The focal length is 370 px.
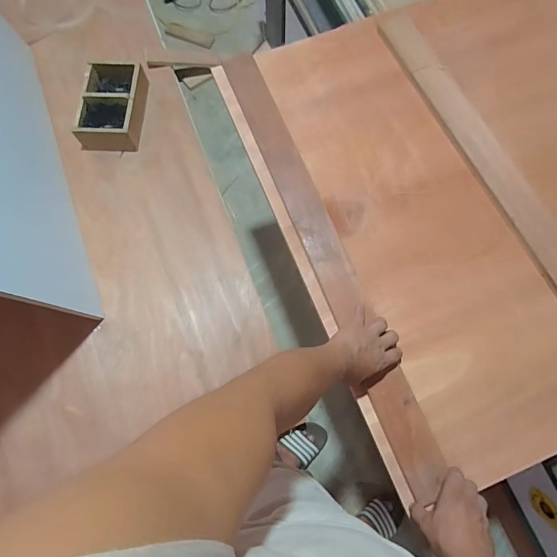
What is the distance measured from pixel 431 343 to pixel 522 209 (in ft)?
1.11

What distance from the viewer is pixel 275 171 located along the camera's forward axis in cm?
78.6

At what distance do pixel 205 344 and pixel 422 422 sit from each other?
81.8cm

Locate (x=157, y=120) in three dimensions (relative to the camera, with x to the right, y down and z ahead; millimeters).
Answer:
(-514, -669, 1571)

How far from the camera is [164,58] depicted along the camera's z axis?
1.72m

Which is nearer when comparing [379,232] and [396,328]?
[396,328]

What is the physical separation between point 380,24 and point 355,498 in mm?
1385

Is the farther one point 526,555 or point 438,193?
point 526,555

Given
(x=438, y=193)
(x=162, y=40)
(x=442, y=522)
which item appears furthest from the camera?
(x=162, y=40)

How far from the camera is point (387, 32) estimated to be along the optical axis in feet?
2.93

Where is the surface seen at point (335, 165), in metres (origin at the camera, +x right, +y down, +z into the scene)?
(0.122, -0.243, 0.796)

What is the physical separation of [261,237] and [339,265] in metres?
0.90

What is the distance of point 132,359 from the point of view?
50.01 inches

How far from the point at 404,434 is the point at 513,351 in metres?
0.26

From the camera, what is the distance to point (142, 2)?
187.4cm

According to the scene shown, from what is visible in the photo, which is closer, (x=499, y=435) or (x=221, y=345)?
(x=499, y=435)

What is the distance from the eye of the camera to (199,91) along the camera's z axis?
176.1 cm

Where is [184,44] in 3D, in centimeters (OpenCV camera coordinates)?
(-45.7, -113.0, 179.3)

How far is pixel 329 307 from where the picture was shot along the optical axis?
70.0 centimetres

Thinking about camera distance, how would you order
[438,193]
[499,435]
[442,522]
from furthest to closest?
[438,193]
[499,435]
[442,522]

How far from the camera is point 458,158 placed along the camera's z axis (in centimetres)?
79.2

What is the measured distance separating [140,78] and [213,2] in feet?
2.39

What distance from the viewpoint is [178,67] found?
1.72 meters
